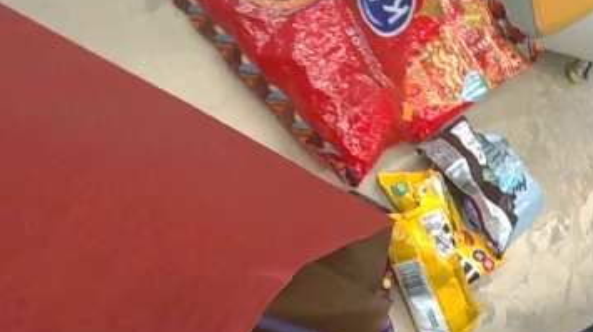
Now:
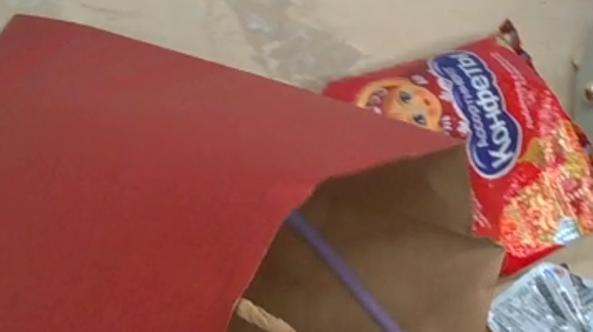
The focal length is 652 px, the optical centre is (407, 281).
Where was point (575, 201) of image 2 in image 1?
[479, 53]
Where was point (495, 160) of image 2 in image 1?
[390, 16]
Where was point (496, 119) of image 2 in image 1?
out of view
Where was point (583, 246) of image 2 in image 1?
[494, 106]
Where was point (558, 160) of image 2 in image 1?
[457, 12]
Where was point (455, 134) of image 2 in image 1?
out of view
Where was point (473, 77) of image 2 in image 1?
out of view
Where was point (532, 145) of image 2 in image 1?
out of view
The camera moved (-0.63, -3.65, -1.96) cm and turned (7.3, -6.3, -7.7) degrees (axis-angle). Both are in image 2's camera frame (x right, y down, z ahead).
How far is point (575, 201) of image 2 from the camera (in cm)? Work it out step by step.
In image 1: (479, 53)
Lens distortion: small
With the camera's turn undone = (479, 53) rotated by (-7.3, 6.3, 7.7) degrees = (573, 155)
Disparity in y = 155 − 201 = -46 px
Pixels from centre = 155 − 281 = -126 px
Depth = (focal length × move down − pixels from centre × move ahead) ÷ disparity = (652 × (-3.65) − (-126) × (-1.96)) ÷ (-46) = (-2379.8 − 246.96) ÷ (-46) = -2626.76 ÷ (-46) = 57.1 cm
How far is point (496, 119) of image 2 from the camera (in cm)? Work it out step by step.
In image 1: out of view, so can't triangulate
Estimated depth ≈ 53.4 cm
